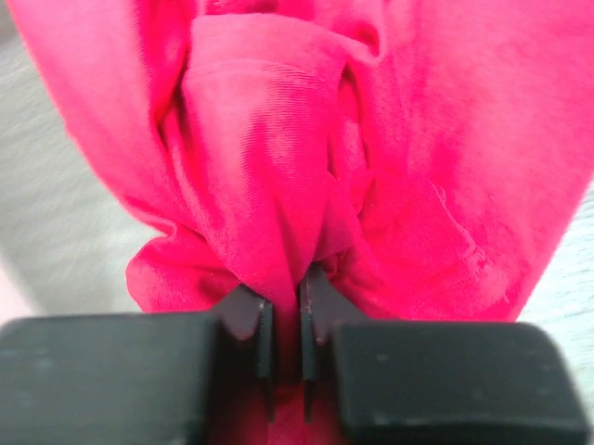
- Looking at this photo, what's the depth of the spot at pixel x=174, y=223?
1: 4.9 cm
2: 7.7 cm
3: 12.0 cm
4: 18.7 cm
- 3
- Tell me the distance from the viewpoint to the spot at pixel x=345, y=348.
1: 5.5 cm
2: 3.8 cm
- 2
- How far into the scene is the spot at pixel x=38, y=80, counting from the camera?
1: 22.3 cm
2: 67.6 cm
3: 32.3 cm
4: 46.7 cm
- 1
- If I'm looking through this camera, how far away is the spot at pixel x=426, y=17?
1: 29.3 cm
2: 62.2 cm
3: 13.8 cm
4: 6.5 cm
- 3
